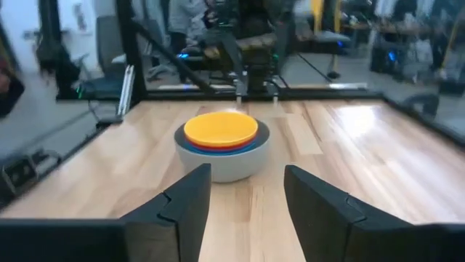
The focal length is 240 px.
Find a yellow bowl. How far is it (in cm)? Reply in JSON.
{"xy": [220, 127], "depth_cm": 41.1}
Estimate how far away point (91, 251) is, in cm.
3.5
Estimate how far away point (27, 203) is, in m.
0.331
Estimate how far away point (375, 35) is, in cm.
407.5
